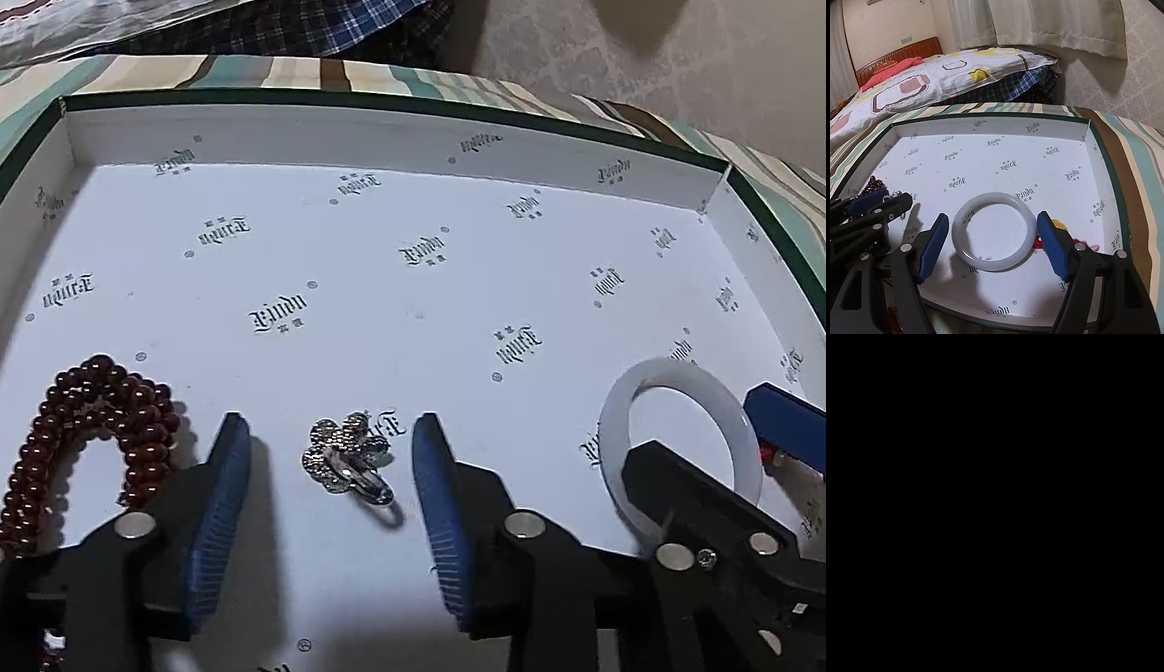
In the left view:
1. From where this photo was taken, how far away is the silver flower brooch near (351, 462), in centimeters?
13.0
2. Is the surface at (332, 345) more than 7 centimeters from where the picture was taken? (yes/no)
Yes
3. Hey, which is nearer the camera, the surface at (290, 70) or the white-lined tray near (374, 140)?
white-lined tray near (374, 140)
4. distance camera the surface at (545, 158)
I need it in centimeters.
21.8
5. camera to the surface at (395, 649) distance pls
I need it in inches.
4.1
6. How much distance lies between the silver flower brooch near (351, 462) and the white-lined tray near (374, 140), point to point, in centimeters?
13.2
